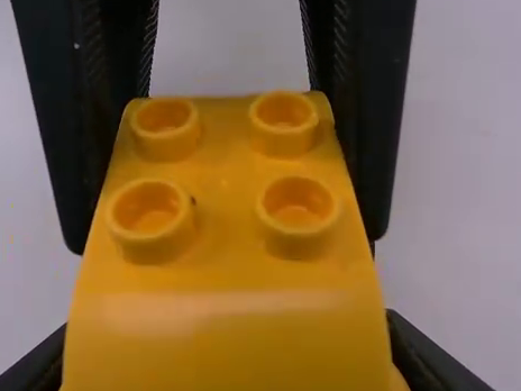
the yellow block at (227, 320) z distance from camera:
5 centimetres
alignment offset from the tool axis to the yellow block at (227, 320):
left 0 centimetres / up 4 centimetres
